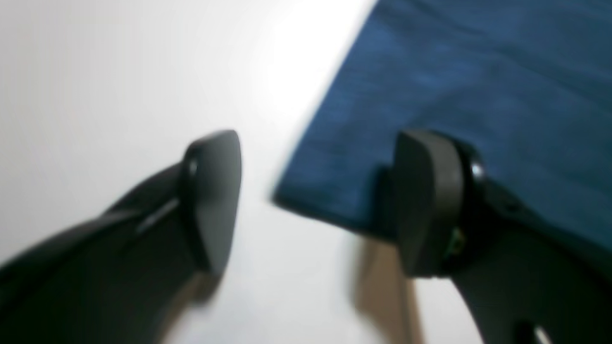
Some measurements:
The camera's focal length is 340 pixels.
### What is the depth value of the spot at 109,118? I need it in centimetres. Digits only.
12.6

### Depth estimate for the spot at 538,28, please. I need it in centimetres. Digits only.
14.6

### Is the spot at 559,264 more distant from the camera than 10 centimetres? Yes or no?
No

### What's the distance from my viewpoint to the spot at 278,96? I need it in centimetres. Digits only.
13.1

